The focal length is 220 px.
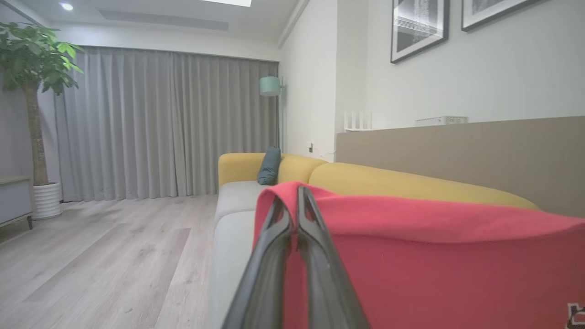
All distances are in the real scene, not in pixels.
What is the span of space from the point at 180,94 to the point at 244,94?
938 mm

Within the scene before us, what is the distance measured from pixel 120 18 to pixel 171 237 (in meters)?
3.03

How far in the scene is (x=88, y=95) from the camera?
115.71 inches

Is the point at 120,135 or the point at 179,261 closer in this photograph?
the point at 179,261

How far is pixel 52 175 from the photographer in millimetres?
2807

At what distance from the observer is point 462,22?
1.05 meters

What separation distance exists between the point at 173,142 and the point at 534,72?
368.4 cm

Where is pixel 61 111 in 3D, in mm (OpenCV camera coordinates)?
(-3133, -854, 2864)

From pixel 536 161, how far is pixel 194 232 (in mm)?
2230

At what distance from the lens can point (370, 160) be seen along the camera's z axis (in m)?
1.39

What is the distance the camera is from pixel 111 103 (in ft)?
9.88

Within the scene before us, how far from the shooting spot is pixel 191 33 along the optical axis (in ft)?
10.37

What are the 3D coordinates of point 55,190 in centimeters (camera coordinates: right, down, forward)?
(-267.5, 18.3, 238.2)

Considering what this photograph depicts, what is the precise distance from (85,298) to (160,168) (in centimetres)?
244.0

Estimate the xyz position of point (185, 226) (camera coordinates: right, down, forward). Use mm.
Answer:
(-1053, 511, 2180)

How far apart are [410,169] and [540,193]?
0.51 metres

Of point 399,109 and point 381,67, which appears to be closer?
point 399,109

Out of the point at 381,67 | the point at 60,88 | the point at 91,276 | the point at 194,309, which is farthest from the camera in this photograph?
the point at 60,88

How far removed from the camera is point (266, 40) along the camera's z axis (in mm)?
3458

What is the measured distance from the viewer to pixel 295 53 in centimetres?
274.7

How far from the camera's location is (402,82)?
147.9cm

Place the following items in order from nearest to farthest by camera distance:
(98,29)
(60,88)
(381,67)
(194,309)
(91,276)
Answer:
(194,309) → (91,276) → (381,67) → (60,88) → (98,29)

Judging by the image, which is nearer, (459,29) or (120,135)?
(459,29)
